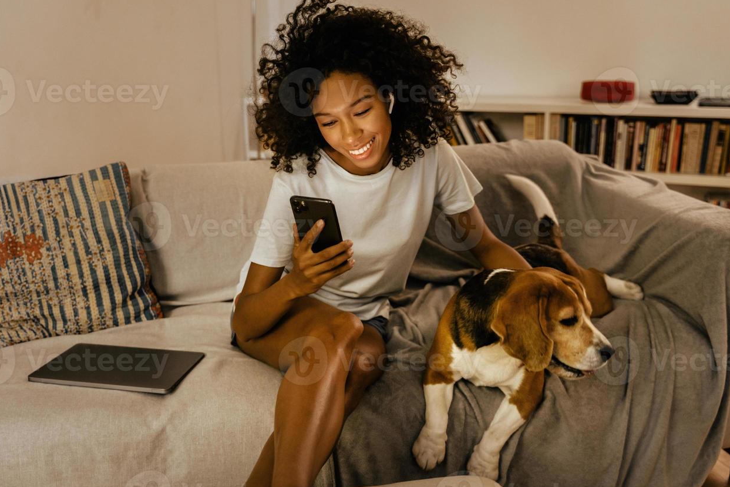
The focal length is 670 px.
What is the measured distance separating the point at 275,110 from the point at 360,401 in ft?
2.21

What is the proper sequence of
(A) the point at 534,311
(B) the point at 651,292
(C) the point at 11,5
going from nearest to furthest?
(A) the point at 534,311 → (B) the point at 651,292 → (C) the point at 11,5

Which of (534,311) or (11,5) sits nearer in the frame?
(534,311)

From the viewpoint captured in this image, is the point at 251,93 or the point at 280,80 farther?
the point at 251,93

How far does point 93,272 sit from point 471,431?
101cm

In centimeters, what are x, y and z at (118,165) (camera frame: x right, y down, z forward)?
(-67, -21, 180)

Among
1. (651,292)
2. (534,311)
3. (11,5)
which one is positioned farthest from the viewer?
(11,5)

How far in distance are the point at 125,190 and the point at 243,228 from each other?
0.34m

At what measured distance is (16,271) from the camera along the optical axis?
5.29ft

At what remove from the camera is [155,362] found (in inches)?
58.8

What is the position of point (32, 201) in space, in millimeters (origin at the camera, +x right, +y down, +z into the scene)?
(-839, -107, 1660)

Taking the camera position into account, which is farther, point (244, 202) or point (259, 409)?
point (244, 202)

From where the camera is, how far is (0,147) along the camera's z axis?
2.13 metres

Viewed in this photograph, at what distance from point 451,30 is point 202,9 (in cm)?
135

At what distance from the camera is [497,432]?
1410mm

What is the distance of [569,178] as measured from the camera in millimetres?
2106

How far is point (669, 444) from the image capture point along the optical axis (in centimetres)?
155

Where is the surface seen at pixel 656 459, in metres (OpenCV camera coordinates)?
(0.65, 0.48, 1.50)

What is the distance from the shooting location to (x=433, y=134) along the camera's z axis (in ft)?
5.13

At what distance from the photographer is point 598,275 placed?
70.1 inches

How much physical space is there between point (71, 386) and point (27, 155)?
1.15 m

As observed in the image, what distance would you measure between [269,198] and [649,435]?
99 cm

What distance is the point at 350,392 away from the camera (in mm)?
1342
